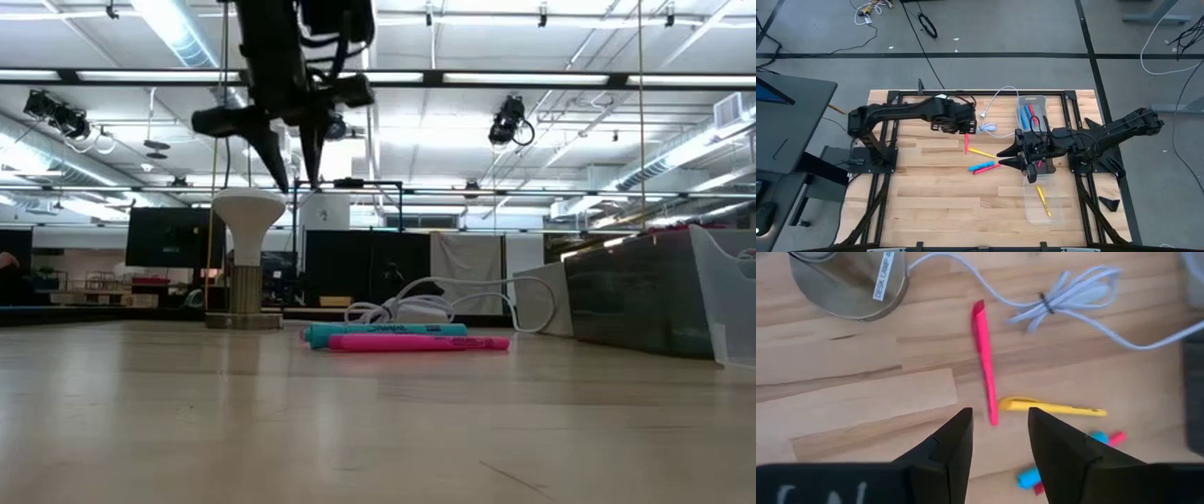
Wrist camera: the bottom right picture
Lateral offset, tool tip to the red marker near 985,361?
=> Maybe 0.7 centimeters left.
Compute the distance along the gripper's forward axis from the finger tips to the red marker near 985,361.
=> About 14.0 centimeters, forward only.
